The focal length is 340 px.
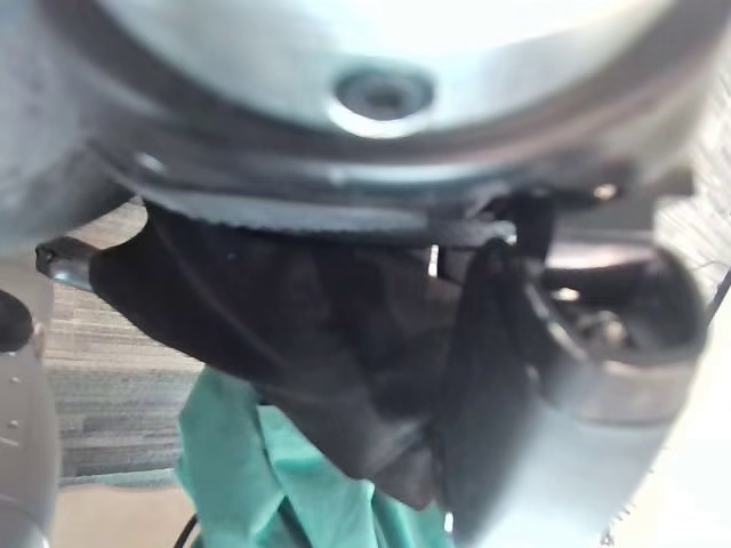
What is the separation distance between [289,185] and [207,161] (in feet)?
0.043

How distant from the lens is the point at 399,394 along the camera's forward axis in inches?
3.37

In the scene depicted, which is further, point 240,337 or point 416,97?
point 240,337

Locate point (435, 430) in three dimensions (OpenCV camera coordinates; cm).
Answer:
(1.3, 3.2, 8.0)

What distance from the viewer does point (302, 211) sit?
0.064m

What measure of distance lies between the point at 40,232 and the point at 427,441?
3.94 inches

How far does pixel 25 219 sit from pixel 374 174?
0.072 metres

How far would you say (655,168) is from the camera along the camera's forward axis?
1.99 inches

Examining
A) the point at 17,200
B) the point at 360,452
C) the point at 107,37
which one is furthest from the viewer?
the point at 360,452

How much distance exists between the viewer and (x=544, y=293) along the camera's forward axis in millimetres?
49

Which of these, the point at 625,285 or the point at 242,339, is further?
the point at 242,339

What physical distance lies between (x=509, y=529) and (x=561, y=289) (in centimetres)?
4.4

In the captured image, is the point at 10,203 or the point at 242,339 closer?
the point at 10,203

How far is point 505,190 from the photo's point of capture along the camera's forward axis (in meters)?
0.053

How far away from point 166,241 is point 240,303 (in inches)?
1.18

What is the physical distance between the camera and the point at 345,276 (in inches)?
3.64

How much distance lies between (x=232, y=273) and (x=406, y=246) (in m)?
0.049

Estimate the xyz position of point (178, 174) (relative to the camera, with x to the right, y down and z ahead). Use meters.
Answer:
(-0.034, -0.020, 0.057)

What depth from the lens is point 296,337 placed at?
92mm

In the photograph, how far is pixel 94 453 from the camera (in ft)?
2.572

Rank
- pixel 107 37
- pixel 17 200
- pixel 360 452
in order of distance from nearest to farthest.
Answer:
pixel 107 37, pixel 17 200, pixel 360 452

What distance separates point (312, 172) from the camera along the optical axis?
0.053 metres

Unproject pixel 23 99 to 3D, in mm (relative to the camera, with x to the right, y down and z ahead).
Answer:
(-46, -25, 43)
